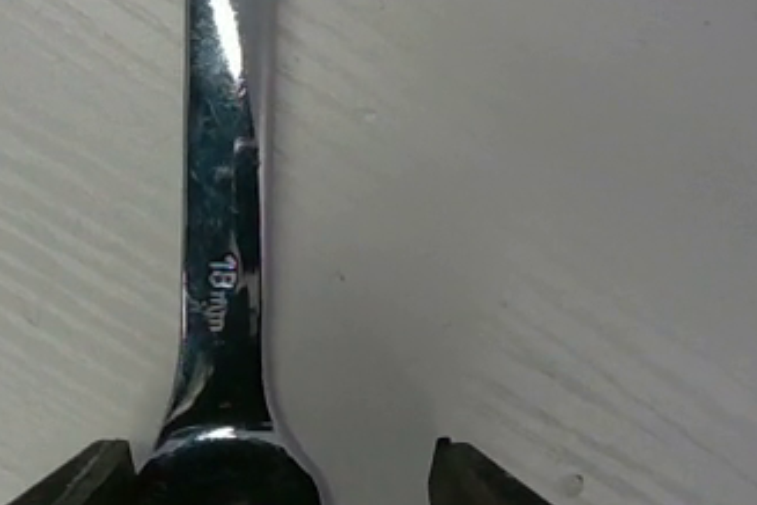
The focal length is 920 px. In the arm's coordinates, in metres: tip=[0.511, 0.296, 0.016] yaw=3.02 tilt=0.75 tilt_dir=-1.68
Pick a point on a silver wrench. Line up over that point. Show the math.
Silver wrench: pixel (232, 244)
Where the gripper would land: (277, 457)
Gap right in the picture ≈ -0.007 m
Gap up in the picture ≈ 0.034 m
Picture right, in the arm's axes = (cos(yaw), sin(yaw)) = (cos(3.02), sin(3.02)) = (-0.993, 0.121)
Picture up, in the arm's axes = (-sin(yaw), cos(yaw)) = (-0.121, -0.993)
Move = gap right × picture right + gap up × picture up = -0.007 × (-0.993, 0.121) + 0.034 × (-0.121, -0.993) = (0.003, -0.035) m
New position = tip + move = (0.511, 0.296) + (0.003, -0.035) = (0.514, 0.261) m
Length of the move = √(0.003² + (-0.035)²) = 0.035 m
Already lined up (within 0.02 m)? 0.035 ≥ 0.02, so no
